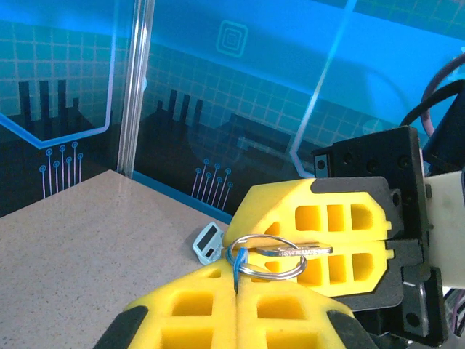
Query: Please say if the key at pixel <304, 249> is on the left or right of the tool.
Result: right
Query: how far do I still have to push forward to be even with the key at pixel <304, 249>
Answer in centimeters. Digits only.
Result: 0.8
